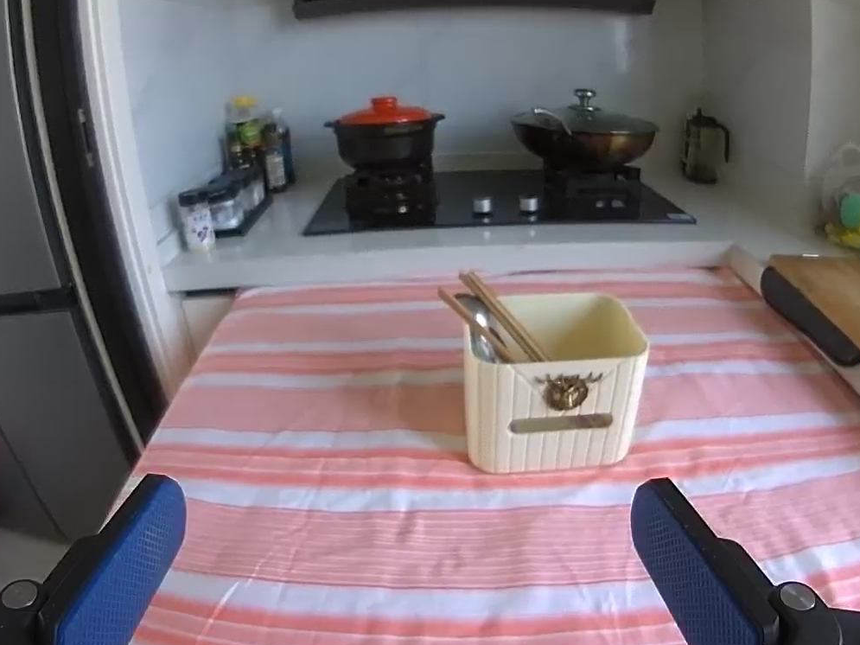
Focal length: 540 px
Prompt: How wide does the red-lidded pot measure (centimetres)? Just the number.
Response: 20.3

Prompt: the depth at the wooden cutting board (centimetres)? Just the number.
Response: 58.3

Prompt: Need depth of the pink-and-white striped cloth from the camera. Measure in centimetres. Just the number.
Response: 38.3

